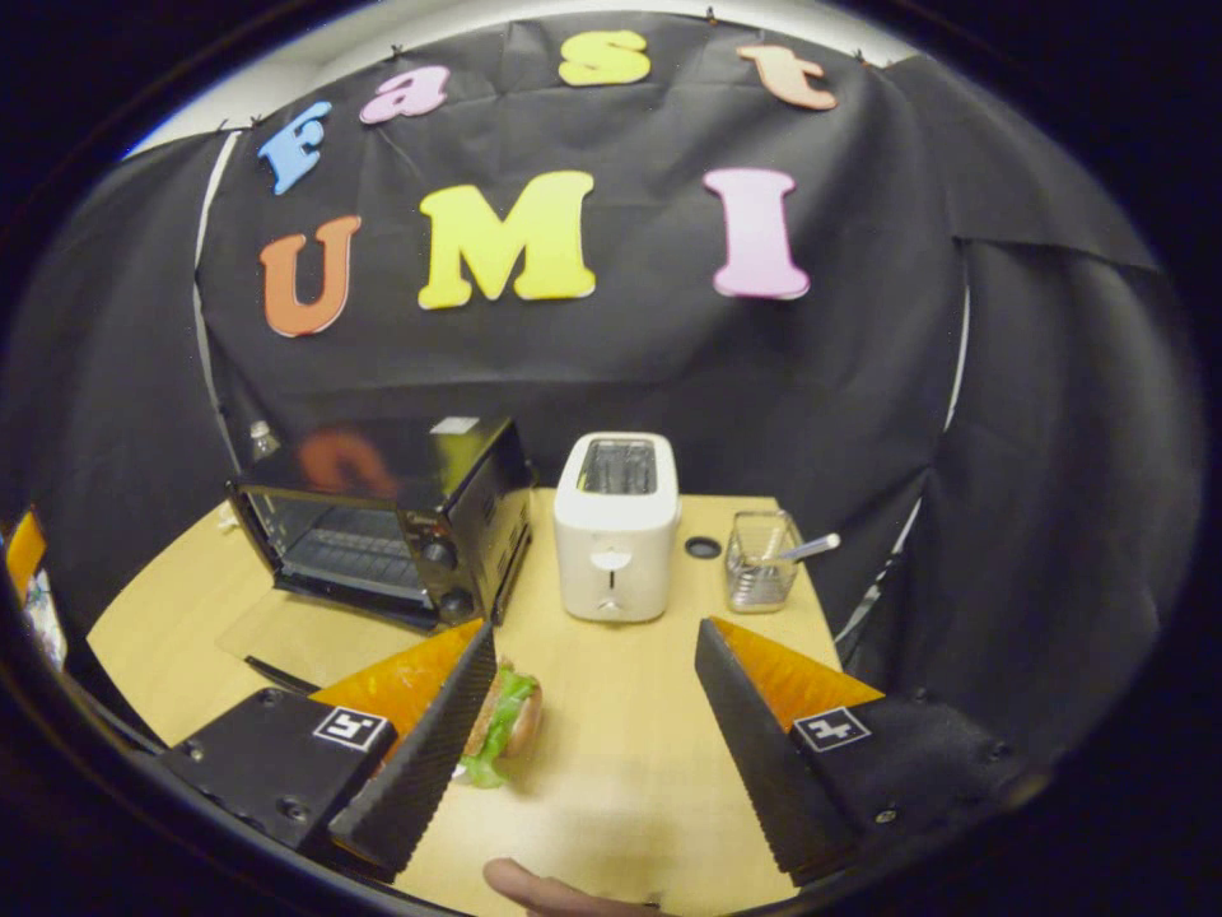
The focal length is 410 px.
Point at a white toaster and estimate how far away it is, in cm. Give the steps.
Pixel: (616, 522)
Endpoints: (555, 527), (676, 527)
Apparent size = 676 - 555 = 121 px
Actual size: about 11.6 cm
Depth = focal length * actual size / apparent size = 410 * 11.6 / 121 = 39.3 cm
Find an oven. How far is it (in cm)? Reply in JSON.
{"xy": [390, 510], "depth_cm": 33.5}
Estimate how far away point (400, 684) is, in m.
0.087
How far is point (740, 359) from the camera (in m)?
0.673
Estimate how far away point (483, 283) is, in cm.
67.3
